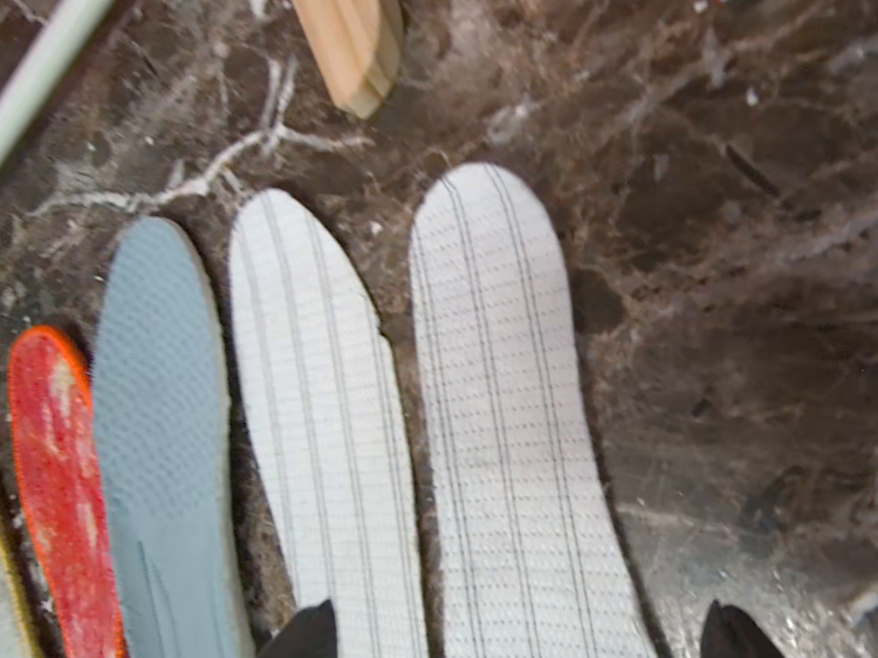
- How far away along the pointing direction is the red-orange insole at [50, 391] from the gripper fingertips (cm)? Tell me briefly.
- Roughly 16.3 centimeters ahead of the tips.
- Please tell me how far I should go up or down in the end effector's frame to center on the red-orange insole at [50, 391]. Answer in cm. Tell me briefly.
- Go 6.9 centimeters down.
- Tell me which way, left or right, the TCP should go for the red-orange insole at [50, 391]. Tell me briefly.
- That's left.
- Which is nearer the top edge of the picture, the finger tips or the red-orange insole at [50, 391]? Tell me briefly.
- The red-orange insole at [50, 391] is nearer the top of the picture than the finger tips.
